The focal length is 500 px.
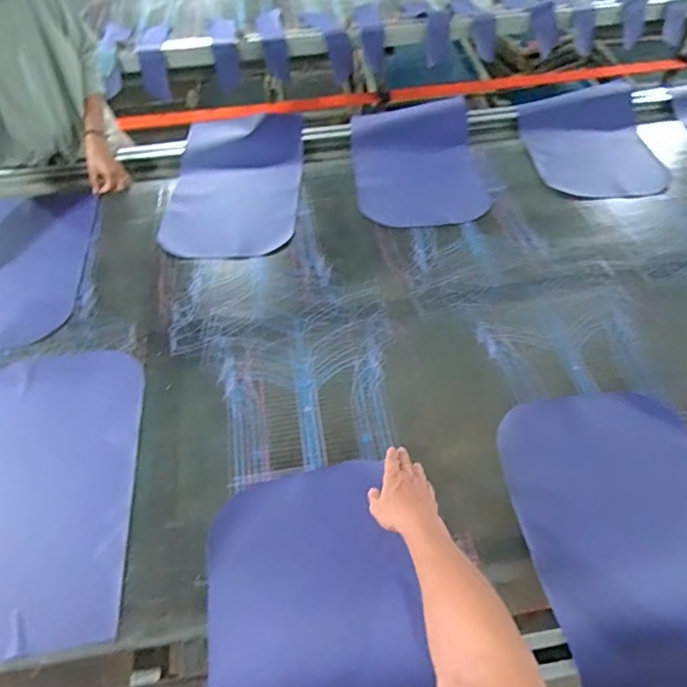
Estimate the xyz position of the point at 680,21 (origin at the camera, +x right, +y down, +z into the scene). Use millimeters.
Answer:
(1385, -1325, 2071)

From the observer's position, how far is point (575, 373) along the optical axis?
0.94 m

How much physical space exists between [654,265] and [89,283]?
1255 mm

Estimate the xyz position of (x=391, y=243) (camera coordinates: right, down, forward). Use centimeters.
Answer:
(11.3, -23.6, 118.9)

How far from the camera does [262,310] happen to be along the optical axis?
42.13 inches

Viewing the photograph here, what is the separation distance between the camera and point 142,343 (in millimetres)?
1019

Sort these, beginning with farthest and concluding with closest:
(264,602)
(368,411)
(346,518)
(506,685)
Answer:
1. (368,411)
2. (346,518)
3. (264,602)
4. (506,685)

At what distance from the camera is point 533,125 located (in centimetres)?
151.3

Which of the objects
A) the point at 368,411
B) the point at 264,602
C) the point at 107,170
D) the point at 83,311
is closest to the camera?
the point at 264,602

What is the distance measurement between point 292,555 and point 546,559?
36.1cm

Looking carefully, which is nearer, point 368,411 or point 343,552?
point 343,552

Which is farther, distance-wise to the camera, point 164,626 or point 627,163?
point 627,163

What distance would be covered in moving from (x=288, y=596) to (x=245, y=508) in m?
0.16

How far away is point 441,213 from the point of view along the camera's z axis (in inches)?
49.43

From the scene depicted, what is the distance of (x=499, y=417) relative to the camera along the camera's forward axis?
2.898 ft

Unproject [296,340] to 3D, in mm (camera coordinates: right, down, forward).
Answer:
(-94, -5, 1012)

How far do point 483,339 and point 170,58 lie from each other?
1979 millimetres

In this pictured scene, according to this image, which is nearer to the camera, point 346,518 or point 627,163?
point 346,518

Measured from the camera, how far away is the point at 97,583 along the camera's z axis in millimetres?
728

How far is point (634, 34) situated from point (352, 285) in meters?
1.93

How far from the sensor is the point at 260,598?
69.0 cm

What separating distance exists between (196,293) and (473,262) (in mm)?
622

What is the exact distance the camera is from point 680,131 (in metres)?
1.50
